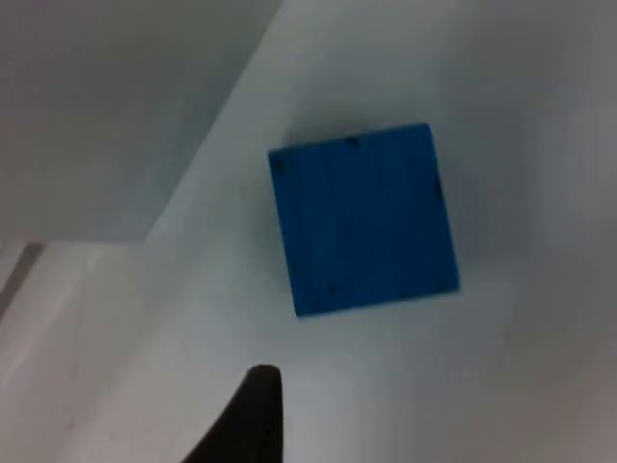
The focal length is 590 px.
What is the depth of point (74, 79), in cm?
12.3
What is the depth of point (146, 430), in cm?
22.1
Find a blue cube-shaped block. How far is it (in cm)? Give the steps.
Pixel: (362, 216)
Endpoints: (348, 137), (378, 303)
Apparent span = √((378 − 348)² + (303 − 137)²) = 169 px
Actual span ≈ 5.0 cm
Depth = focal length × actual span / apparent span = 590 × 5.0 / 169 = 17.5 cm
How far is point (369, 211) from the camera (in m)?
0.17
